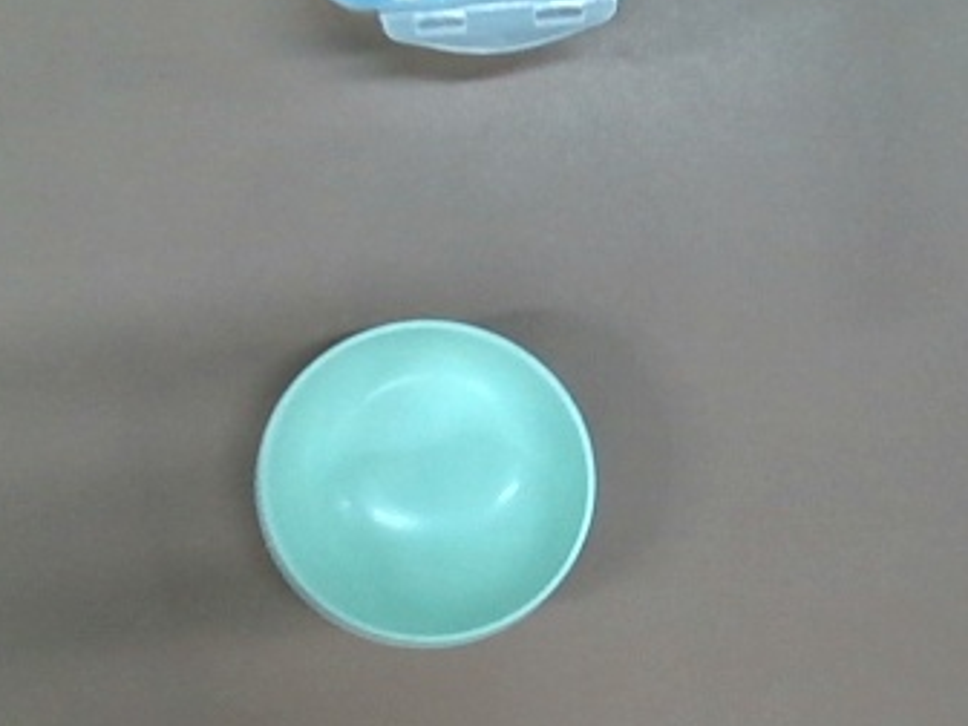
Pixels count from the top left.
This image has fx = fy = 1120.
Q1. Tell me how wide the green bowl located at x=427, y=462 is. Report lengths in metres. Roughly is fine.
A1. 0.14 m

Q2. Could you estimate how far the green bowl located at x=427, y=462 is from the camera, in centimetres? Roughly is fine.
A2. 48 cm

